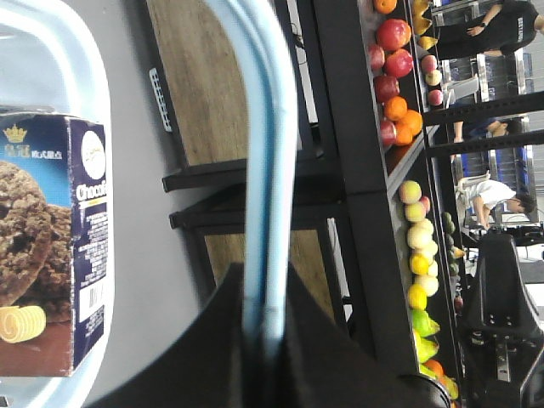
**Question:** What distance is the surface at (28,370) from the camera at in cm?
**Answer:** 23cm

**Question:** Need depth of the surface at (180,142) from the camera. Use cm.
**Answer:** 134cm

**Question:** does the surface at (68,223) sit further than 38cm away from the lens
Yes or no?
**Answer:** No

**Question:** From the camera, how far is the surface at (426,182) in cm?
**Answer:** 159cm

**Question:** So how far away from us is the surface at (408,155) in this picture in cm?
**Answer:** 130cm

**Question:** Please report the distance between the lens and the surface at (199,41). Use cm.
**Answer:** 122cm

**Question:** Camera-to-surface at (208,155) range in cm?
**Answer:** 131cm

**Question:** Between the surface at (28,370) and the surface at (180,142), what's the distance in cm?
**Answer:** 115cm

